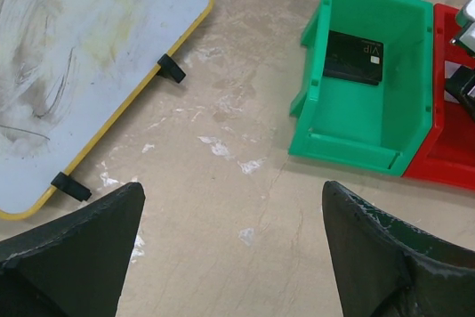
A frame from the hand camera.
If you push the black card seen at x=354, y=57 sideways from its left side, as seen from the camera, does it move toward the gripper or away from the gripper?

Away from the gripper

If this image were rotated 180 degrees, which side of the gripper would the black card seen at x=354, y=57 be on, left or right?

Left

